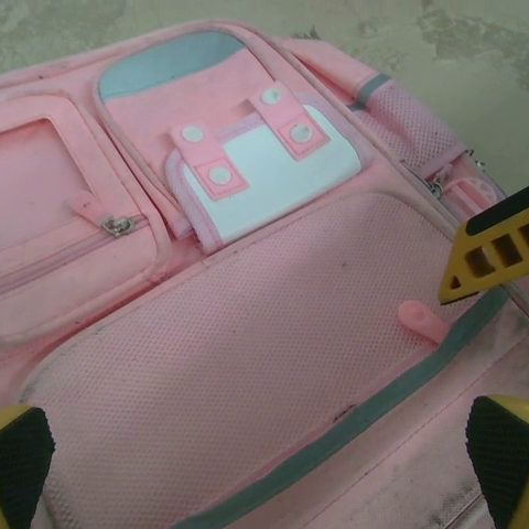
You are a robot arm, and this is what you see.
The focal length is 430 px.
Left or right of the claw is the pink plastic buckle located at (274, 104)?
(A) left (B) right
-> (B) right
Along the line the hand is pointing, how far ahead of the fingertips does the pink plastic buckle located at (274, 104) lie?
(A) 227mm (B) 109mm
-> (A) 227mm
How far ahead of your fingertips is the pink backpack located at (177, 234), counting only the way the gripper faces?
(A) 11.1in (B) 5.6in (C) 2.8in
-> (B) 5.6in
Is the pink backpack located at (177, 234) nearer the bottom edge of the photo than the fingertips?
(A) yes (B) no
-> (B) no
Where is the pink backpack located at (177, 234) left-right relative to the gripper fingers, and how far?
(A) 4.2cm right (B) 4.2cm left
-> (B) 4.2cm left
